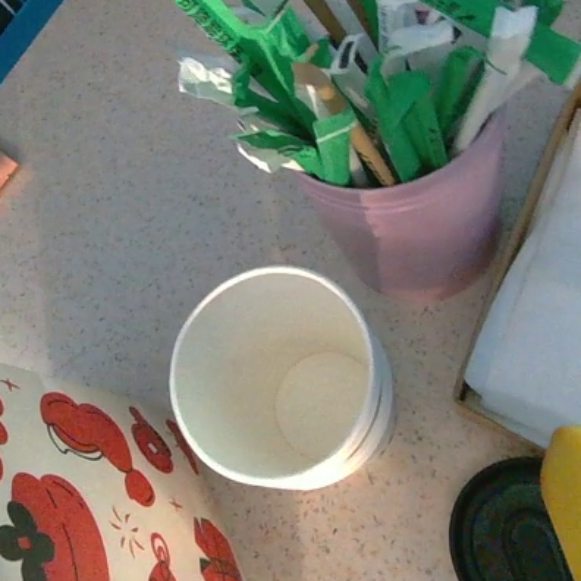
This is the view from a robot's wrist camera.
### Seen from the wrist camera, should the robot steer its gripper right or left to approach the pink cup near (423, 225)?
right

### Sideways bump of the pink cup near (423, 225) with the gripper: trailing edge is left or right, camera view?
left

